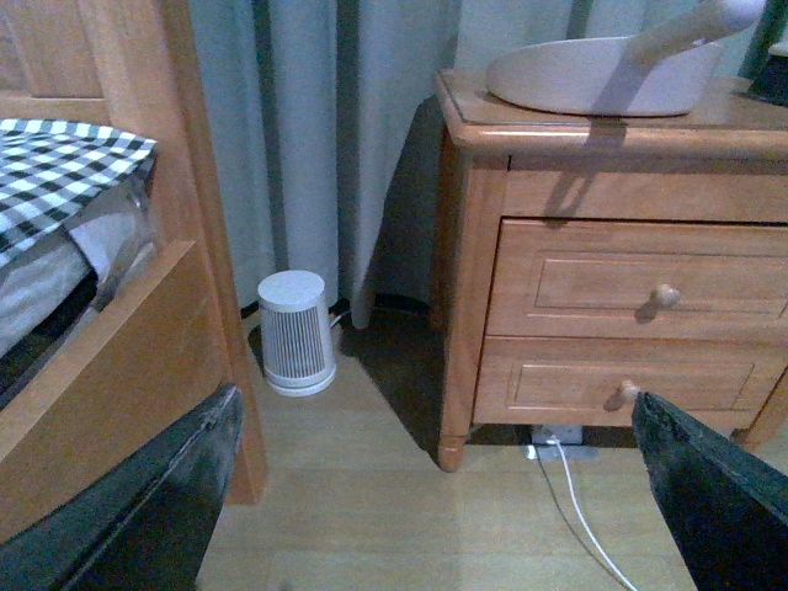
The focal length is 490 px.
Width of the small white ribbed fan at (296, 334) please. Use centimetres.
11.9 centimetres
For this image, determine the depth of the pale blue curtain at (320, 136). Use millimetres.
763 millimetres
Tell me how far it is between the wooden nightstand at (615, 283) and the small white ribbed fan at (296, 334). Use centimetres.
49.7 centimetres
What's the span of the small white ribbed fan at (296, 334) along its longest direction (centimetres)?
22.1 centimetres
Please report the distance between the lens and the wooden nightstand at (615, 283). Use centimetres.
51.7 centimetres
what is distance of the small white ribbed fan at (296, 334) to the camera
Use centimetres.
81.1 centimetres
